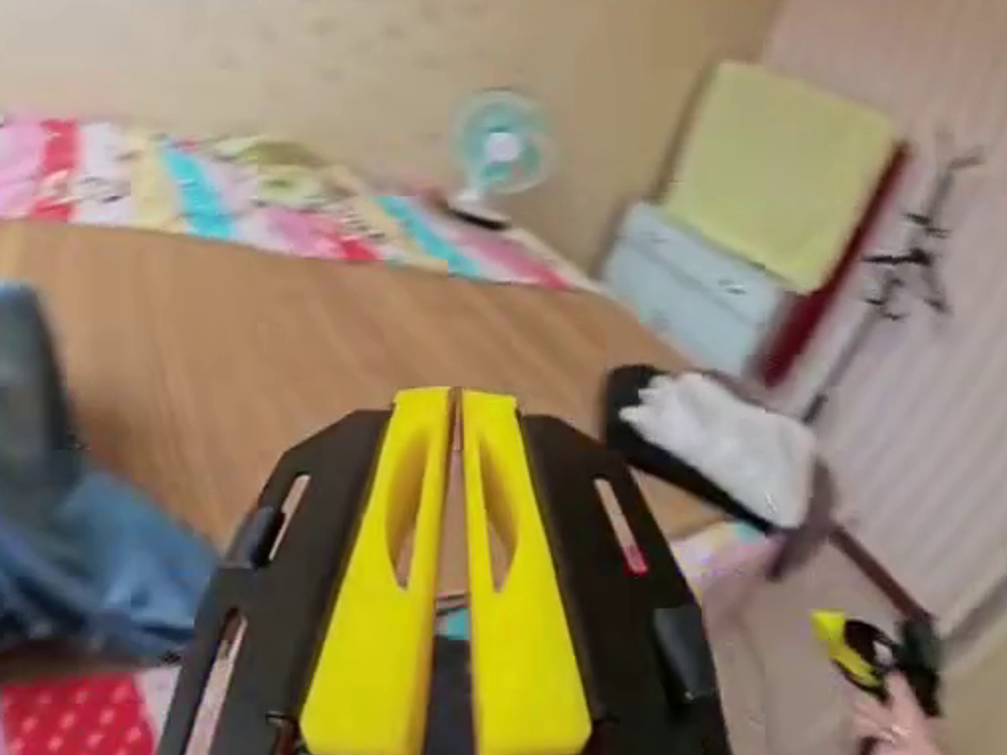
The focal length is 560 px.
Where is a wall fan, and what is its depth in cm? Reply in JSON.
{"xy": [504, 145], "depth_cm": 197.3}
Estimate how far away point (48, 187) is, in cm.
104.8
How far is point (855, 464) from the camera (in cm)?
270.6
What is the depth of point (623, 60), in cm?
237.4
